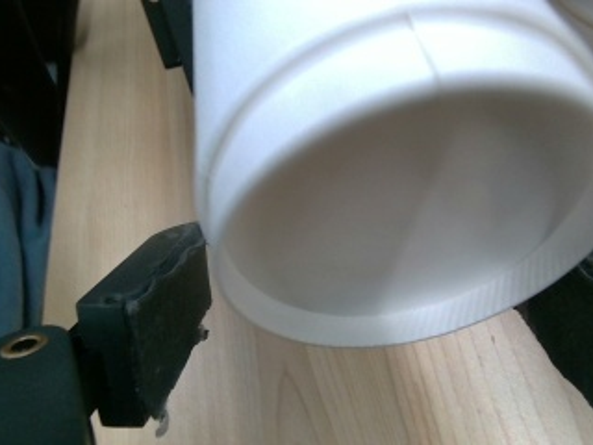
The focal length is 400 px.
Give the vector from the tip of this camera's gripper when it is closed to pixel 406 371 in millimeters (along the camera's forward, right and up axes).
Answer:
(63, 31, -57)

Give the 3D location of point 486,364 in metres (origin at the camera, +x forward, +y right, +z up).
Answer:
(0.168, 0.082, -0.062)

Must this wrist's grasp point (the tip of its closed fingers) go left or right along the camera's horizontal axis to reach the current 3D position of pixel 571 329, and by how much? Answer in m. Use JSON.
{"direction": "right", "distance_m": 0.035}

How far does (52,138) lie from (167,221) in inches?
7.66

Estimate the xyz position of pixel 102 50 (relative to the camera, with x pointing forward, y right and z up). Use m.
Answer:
(0.339, -0.157, 0.140)

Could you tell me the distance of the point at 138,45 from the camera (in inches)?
13.09

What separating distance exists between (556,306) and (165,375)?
0.08 meters

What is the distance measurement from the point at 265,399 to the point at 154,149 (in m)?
0.18

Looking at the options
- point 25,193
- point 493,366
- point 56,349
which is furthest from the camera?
point 25,193

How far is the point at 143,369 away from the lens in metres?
0.07

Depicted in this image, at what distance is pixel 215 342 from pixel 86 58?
27.0 centimetres

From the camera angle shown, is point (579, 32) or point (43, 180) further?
point (43, 180)

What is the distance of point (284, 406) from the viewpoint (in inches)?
7.05

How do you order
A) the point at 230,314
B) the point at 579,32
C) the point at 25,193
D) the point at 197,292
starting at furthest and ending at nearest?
1. the point at 25,193
2. the point at 230,314
3. the point at 579,32
4. the point at 197,292

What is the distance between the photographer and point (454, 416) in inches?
6.36

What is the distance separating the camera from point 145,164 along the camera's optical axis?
268mm

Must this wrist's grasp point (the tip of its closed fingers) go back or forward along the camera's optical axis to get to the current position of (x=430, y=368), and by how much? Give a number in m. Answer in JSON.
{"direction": "forward", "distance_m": 0.061}

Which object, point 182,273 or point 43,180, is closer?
point 182,273

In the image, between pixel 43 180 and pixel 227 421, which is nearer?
pixel 227 421

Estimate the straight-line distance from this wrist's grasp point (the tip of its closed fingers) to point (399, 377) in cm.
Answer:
9.1

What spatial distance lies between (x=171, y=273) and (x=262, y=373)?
12.8cm

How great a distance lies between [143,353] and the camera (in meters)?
0.07

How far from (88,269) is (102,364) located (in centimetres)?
19.1

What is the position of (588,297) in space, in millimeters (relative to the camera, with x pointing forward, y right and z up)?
(68, 52, -14)

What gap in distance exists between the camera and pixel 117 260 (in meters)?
0.24

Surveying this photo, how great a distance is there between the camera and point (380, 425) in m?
0.17

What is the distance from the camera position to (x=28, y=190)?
29.0 centimetres
